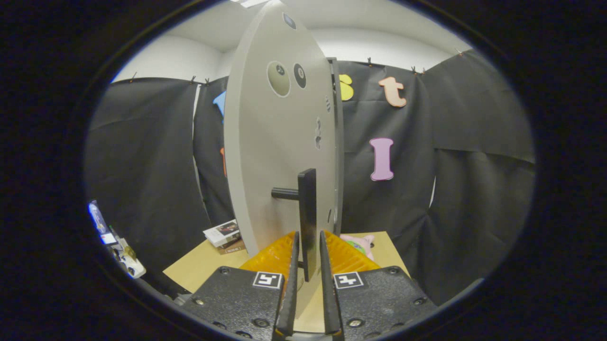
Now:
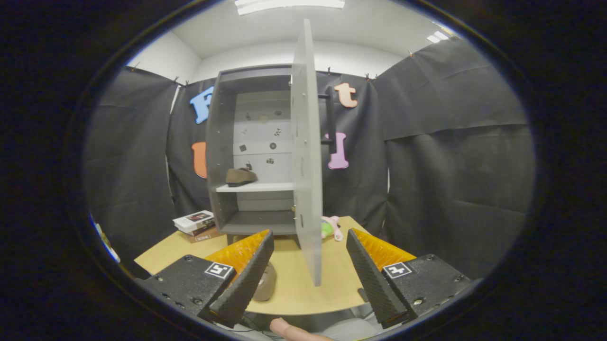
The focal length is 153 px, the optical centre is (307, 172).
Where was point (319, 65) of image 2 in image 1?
[359, 55]
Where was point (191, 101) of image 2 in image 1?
[215, 101]
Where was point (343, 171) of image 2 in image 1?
[386, 182]
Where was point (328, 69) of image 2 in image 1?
[368, 60]
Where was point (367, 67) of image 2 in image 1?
[413, 59]
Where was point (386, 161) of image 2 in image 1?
[434, 173]
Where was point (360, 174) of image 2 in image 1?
[403, 186]
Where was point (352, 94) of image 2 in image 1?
[399, 90]
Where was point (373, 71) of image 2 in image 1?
[420, 64]
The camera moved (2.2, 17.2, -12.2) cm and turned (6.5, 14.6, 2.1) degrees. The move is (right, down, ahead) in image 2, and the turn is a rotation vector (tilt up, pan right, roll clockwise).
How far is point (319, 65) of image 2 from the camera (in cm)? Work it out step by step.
Same point in image 1: (359, 55)
Lens distortion: too large to triangulate
Depth by eye ≈ 104.8 cm
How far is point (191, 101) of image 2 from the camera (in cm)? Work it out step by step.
Same point in image 1: (215, 101)
Lens distortion: too large to triangulate
Depth by eye ≈ 87.1 cm
